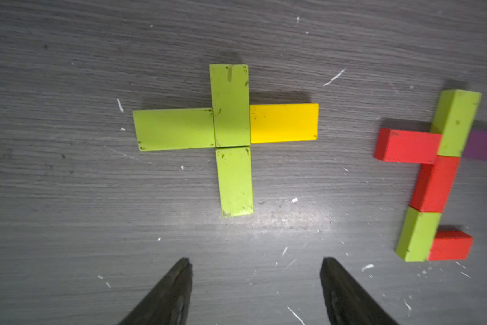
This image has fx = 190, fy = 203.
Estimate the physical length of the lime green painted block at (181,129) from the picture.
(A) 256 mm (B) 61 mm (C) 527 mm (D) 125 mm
(B)
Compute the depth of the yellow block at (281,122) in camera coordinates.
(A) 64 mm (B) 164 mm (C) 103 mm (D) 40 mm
(B)
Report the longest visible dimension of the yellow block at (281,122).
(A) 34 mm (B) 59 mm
(B)
